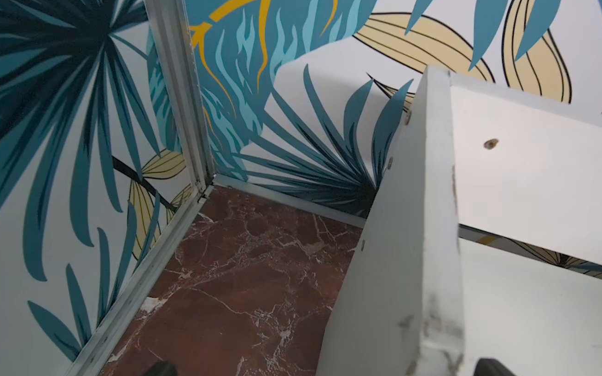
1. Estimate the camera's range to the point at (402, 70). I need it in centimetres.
37 centimetres
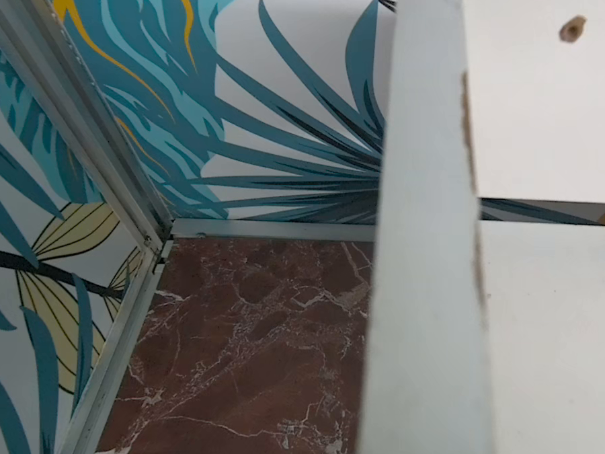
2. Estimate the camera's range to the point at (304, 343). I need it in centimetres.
43 centimetres
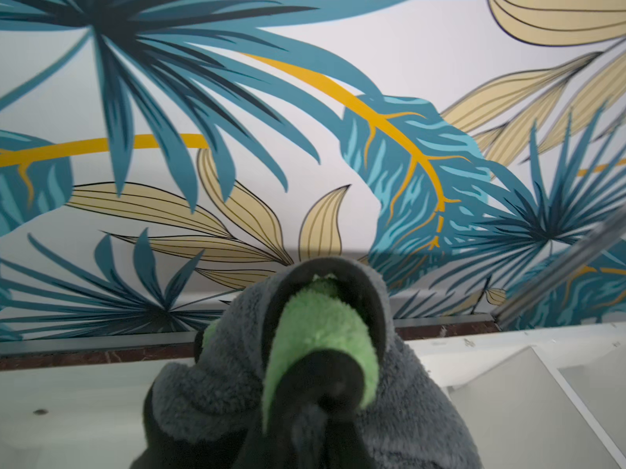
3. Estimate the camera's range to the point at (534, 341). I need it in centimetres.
23 centimetres
